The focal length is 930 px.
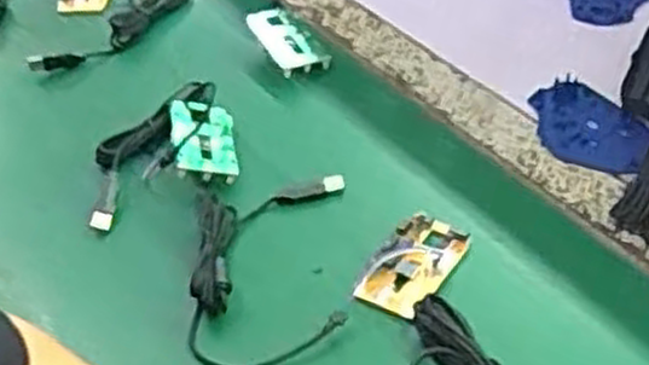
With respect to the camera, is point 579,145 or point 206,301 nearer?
point 206,301

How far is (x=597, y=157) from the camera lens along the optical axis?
64.4 cm

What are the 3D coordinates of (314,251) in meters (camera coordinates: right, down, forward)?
(-0.006, 0.045, 0.611)

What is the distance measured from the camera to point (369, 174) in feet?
2.16

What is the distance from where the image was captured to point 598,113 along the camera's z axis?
0.68 m

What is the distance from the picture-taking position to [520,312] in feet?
1.87

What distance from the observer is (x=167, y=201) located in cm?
67.4

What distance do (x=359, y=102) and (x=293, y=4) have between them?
0.18 metres

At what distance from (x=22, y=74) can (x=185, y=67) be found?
0.502 ft

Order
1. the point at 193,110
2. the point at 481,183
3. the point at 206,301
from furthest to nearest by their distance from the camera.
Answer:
1. the point at 193,110
2. the point at 481,183
3. the point at 206,301

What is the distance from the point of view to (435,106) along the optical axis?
0.71 m

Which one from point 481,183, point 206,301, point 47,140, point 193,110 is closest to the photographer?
point 206,301

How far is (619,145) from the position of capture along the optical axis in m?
0.65

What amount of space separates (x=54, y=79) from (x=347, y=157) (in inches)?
12.16

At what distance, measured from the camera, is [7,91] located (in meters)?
0.84

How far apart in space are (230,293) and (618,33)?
416 mm

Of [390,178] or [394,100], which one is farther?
[394,100]

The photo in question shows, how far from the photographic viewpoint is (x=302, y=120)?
0.73 m

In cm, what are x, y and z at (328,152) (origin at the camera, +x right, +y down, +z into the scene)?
(0.3, -2.2, 68.5)

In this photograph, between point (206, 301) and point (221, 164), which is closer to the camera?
point (206, 301)

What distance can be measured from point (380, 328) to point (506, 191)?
14.2cm

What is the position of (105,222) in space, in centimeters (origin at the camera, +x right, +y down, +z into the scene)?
(-15.2, 2.8, 65.8)

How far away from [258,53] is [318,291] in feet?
0.91
